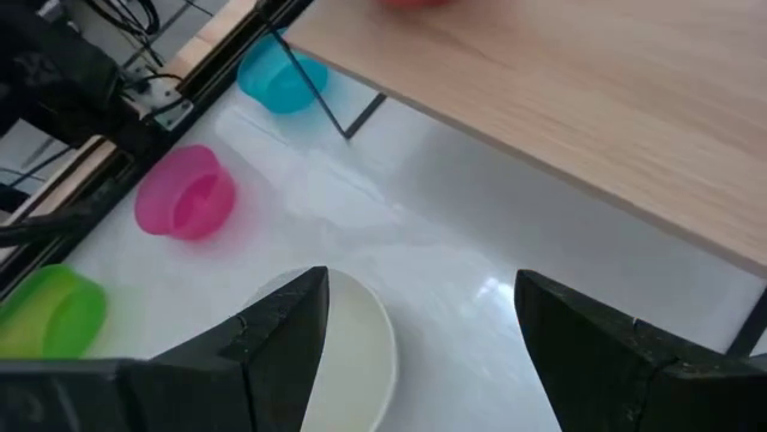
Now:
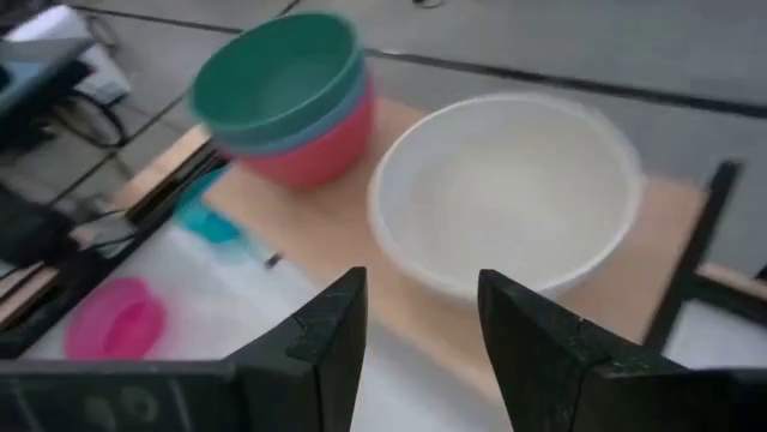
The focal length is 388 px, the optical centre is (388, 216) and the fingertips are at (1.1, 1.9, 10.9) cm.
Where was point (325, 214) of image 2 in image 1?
[440, 39]
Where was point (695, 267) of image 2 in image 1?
out of view
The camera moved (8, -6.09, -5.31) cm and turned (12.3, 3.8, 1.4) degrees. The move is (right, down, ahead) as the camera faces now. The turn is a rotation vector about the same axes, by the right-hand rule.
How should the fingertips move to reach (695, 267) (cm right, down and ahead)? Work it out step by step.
Same point in image 1: out of view, so can't triangulate
Depth ~ 21.0 cm
Right of the camera ~ 16.9 cm
Down from the camera ~ 2.8 cm
From the fingertips = (right, down, depth) - fingertips = (16.9, 2.8, 21.0) - (1.1, 1.9, 10.9) = (15.8, 0.9, 10.1) cm
Between the fingers? no
